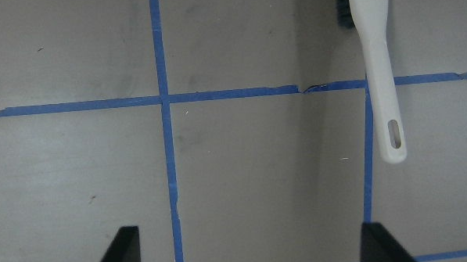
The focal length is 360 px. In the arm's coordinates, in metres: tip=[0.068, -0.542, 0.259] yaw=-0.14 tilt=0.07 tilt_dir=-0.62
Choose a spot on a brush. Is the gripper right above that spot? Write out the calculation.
Brush: at (369, 15)
Going straight down, the gripper lands at: (217, 122)
Error right in the image ≈ 0.148 m
Error up in the image ≈ 0.115 m
Image right, in the arm's axes = (cos(yaw), sin(yaw)) = (cos(-0.14), sin(-0.14)) = (0.990, -0.140)
Image up, in the arm's axes = (-sin(yaw), cos(yaw)) = (0.140, 0.990)
Move = error right · image right + error up · image up = 0.148 · (0.990, -0.140) + 0.115 · (0.140, 0.990) = (0.163, 0.093) m
New position = tip + move = (0.068, -0.542) + (0.163, 0.093) = (0.231, -0.449) m
Distance to move = √(0.163² + 0.093²) = 0.188 m
Lined up (within 0.02 m)? 0.188 ≥ 0.02, so no
